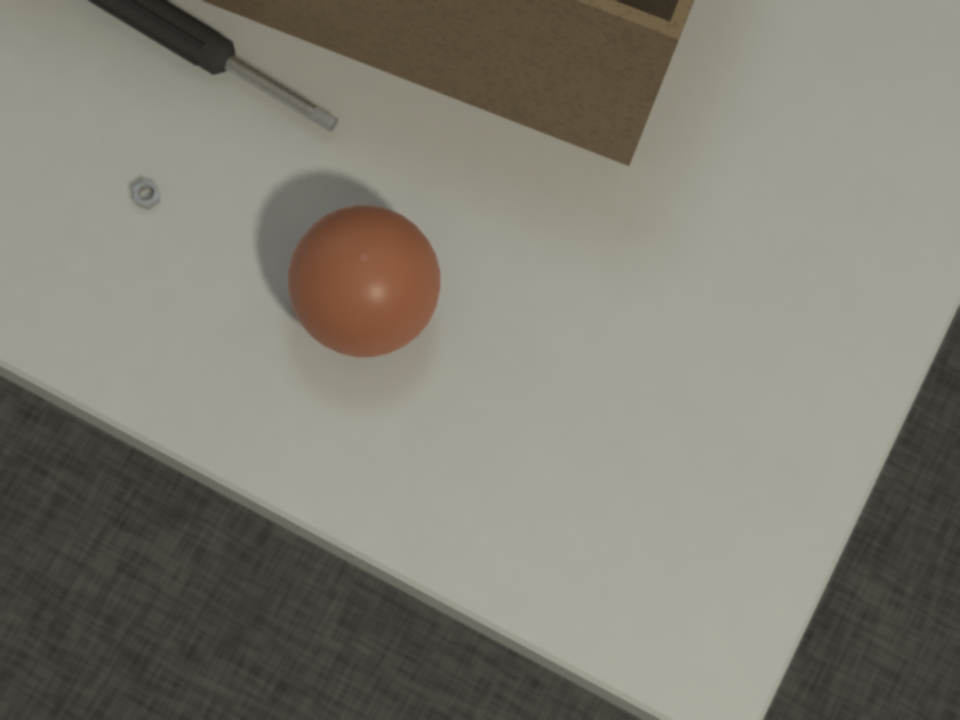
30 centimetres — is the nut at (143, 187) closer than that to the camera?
No
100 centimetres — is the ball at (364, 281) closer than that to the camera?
Yes
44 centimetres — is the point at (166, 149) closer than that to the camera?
No
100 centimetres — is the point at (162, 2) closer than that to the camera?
Yes
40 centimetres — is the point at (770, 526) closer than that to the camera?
No
